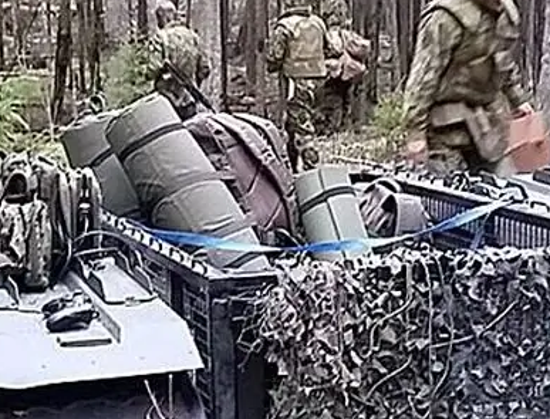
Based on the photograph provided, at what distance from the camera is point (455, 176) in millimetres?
5787

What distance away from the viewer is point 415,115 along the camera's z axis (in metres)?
6.69

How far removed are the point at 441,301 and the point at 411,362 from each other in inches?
6.5

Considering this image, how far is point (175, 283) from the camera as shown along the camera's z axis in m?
4.11

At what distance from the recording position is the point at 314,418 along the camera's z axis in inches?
148

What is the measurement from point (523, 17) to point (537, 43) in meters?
1.18

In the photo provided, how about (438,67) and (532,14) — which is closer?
(438,67)

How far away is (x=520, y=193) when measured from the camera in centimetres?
536

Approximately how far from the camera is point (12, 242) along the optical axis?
407cm

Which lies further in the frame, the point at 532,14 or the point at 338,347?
the point at 532,14

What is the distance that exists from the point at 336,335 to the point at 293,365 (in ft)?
0.41

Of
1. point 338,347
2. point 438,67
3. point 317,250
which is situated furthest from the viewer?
point 438,67

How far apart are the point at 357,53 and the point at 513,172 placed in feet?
36.8

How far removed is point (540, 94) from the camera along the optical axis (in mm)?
15603

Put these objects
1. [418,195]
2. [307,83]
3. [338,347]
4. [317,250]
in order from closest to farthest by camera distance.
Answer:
[338,347] → [317,250] → [418,195] → [307,83]

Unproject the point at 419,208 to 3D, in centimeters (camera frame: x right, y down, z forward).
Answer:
(49, -1, 534)

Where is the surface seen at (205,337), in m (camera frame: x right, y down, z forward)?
(-0.17, 0.31, 3.83)

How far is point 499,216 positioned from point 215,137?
94cm

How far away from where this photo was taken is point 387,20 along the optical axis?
28.3 meters

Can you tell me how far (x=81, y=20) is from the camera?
22.7 metres

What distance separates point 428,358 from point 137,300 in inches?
28.5

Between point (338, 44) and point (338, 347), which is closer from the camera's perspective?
point (338, 347)

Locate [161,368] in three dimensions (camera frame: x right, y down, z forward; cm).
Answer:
(-25, 35, 352)
